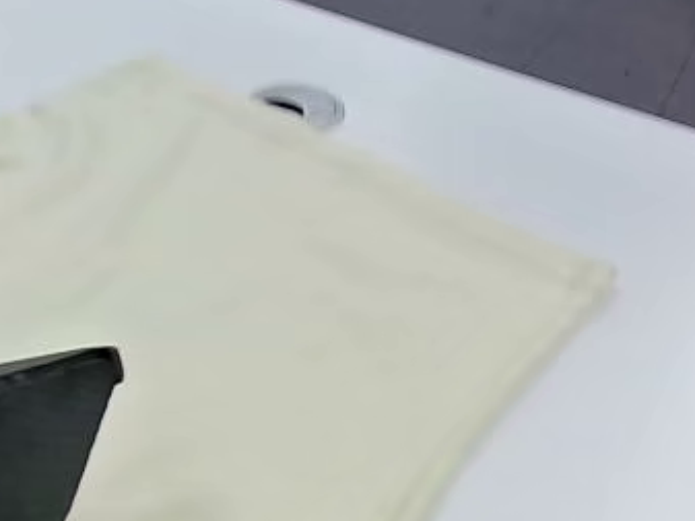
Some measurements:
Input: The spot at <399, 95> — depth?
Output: 42.0 cm.
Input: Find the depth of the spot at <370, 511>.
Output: 20.6 cm.
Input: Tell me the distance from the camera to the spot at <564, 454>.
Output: 22.3 cm.
